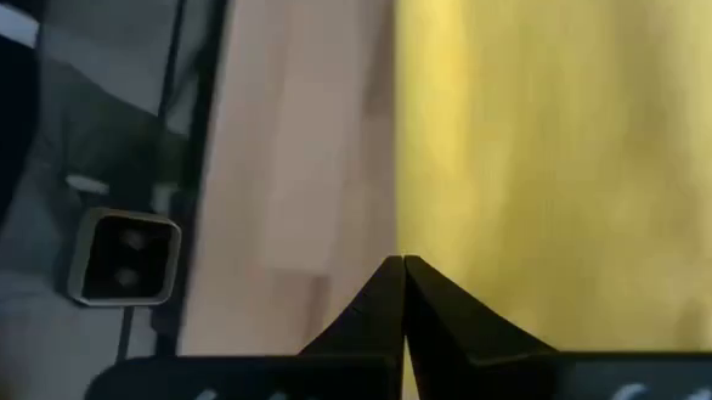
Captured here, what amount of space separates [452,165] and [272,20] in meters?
0.139

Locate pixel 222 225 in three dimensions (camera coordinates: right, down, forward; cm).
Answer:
(-7.0, 1.4, 21.0)

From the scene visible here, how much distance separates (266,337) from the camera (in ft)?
0.594

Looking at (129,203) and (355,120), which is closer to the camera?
(355,120)

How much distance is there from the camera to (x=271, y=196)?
19.6 cm

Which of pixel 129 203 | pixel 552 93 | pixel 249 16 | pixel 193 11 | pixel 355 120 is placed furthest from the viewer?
pixel 193 11

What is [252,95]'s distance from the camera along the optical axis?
0.216 metres

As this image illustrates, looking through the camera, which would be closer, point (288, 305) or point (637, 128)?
point (637, 128)

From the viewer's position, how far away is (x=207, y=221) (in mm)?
217

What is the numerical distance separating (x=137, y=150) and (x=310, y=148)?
112mm

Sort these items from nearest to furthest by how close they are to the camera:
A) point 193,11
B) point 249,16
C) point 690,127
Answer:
point 690,127 → point 249,16 → point 193,11

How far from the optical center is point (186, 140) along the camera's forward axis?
235mm

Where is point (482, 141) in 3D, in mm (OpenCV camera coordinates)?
(46, -21, 142)

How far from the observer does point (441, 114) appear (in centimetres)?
14.9

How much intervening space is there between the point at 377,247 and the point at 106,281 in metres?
0.132

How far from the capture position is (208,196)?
220 mm

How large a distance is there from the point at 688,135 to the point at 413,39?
0.098m

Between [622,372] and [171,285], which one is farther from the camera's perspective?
[171,285]

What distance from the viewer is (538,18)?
141mm

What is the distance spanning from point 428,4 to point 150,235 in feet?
0.566

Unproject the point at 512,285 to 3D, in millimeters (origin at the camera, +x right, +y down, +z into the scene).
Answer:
(52, 28, 129)

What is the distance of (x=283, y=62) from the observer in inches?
8.16

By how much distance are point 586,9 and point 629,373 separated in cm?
13.9
